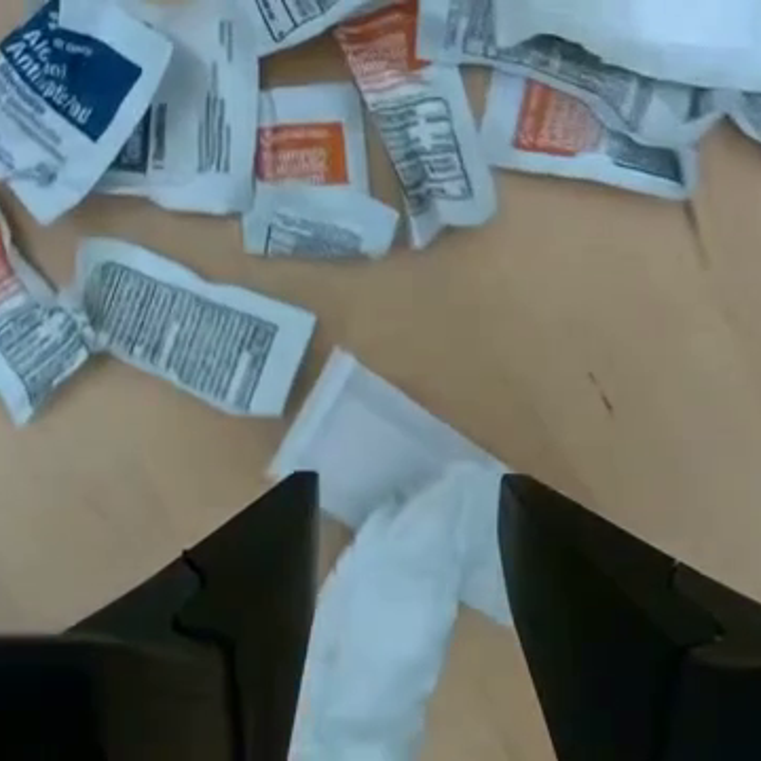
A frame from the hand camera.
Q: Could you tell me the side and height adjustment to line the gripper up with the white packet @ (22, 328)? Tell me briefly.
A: Needs 8.7 cm to the left and 1.4 cm up to point at the white packet @ (22, 328).
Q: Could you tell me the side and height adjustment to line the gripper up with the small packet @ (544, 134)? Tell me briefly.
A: Needs 3.3 cm to the right and 5.7 cm up to point at the small packet @ (544, 134).
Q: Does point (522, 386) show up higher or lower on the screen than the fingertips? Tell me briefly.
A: Point (522, 386) is higher in the picture.
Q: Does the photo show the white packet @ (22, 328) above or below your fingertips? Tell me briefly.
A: In the photo, the white packet @ (22, 328) is above the fingertips.
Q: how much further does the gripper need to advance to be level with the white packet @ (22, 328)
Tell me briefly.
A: That'd be 5.8 cm.
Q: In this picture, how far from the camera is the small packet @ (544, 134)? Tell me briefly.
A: 15.3 cm, roughly.
